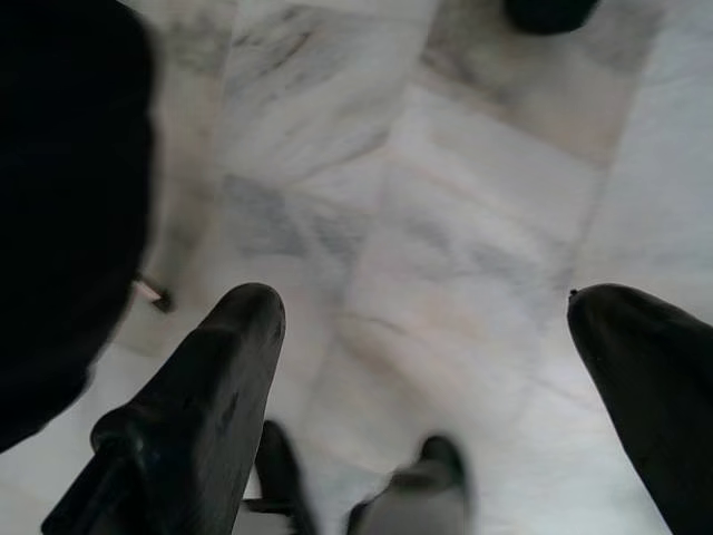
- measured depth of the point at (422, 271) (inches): 24.6
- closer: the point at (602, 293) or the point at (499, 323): point at (602, 293)
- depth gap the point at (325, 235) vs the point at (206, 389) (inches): 23.6
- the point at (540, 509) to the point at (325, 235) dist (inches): 18.0
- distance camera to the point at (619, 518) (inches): 21.3
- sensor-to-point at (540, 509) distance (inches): 22.1
